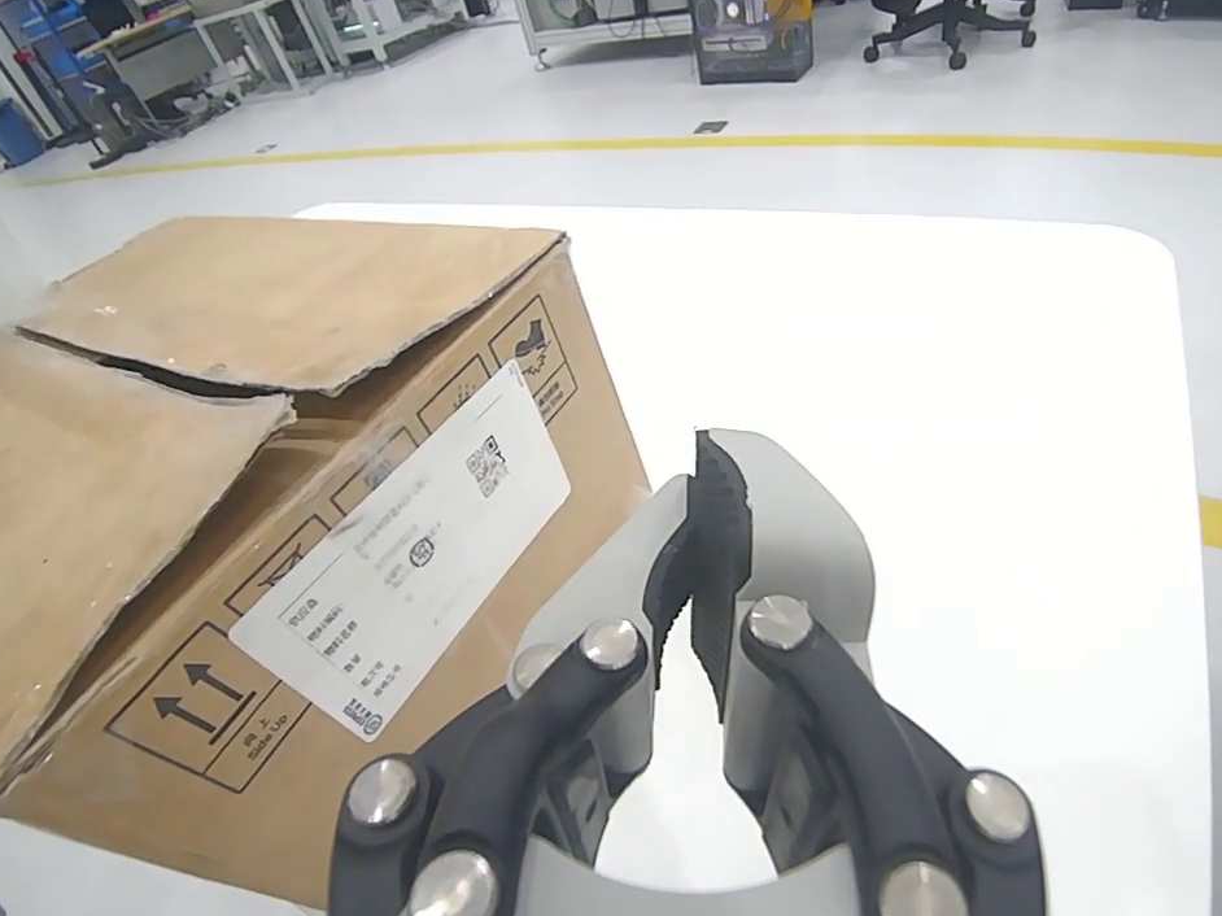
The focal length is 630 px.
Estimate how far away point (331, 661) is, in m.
0.198
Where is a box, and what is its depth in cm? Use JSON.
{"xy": [182, 453], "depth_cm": 17.6}
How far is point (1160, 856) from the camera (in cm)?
20.8
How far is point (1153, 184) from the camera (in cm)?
167.3
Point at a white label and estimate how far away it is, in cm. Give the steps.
Location: (378, 601)
Edges: (297, 689), (549, 437)
Apparent size = sqrt((549 - 297)^2 + (689 - 437)^2) = 356 px
Physical size ≈ 12.6 cm
Depth = focal length * physical size / apparent size = 630 * 12.6 / 356 = 22.3 cm
